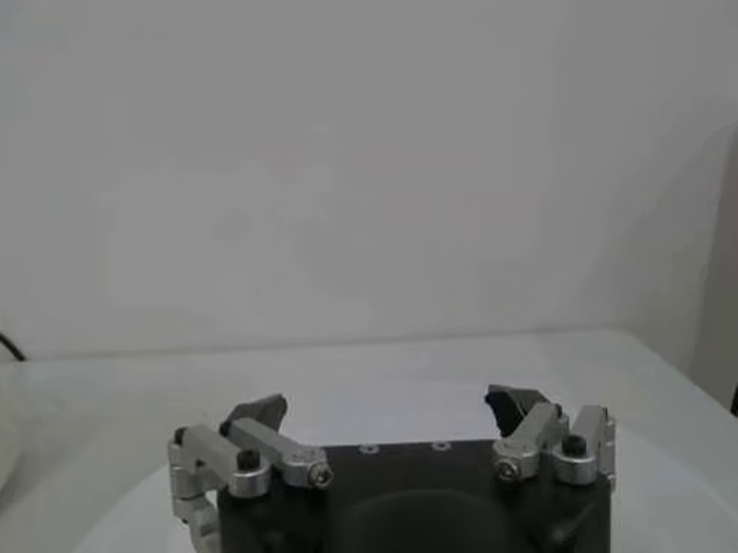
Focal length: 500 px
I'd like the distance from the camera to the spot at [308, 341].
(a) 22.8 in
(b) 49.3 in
a

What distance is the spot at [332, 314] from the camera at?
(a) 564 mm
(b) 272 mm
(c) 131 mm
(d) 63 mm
a

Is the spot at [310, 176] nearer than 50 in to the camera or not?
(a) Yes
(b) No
a

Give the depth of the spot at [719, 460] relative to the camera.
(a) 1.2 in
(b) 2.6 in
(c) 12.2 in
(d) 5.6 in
c

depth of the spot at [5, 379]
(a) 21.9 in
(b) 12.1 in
a

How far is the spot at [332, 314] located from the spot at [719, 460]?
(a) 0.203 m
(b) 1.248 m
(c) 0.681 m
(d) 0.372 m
d

